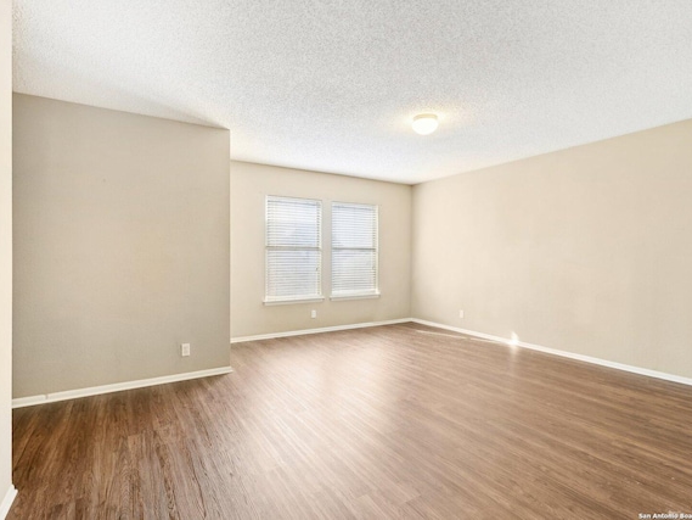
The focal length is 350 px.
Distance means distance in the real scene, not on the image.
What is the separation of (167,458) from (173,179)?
8.77 feet

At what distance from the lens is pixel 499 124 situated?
12.3 ft

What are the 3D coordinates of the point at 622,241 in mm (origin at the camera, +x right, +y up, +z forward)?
(3260, 214, 4010)

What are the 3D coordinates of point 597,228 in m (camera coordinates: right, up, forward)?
(3.13, 0.39, 4.23)

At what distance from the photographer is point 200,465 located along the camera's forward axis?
2.17 metres

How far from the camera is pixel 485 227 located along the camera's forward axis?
220 inches

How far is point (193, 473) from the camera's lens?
2096mm

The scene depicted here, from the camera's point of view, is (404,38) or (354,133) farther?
(354,133)

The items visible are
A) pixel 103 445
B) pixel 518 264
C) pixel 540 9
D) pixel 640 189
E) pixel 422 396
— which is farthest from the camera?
pixel 518 264

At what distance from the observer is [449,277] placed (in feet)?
20.4

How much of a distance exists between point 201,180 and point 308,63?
6.23 ft

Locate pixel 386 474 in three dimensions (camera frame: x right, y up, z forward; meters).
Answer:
(0.24, -1.27, 2.04)

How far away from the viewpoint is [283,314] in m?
5.66

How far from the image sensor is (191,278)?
380cm

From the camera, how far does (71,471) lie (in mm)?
2117

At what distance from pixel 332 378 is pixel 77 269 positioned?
2.69m

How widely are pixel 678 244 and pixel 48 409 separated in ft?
20.5

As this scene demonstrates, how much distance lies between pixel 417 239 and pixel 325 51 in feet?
15.9

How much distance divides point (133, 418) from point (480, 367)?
3.53 m

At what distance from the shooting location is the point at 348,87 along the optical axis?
2.97m

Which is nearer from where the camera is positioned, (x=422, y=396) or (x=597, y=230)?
(x=422, y=396)

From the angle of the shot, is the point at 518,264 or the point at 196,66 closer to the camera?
the point at 196,66

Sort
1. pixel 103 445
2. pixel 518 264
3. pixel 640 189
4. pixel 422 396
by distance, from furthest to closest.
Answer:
pixel 518 264
pixel 640 189
pixel 422 396
pixel 103 445
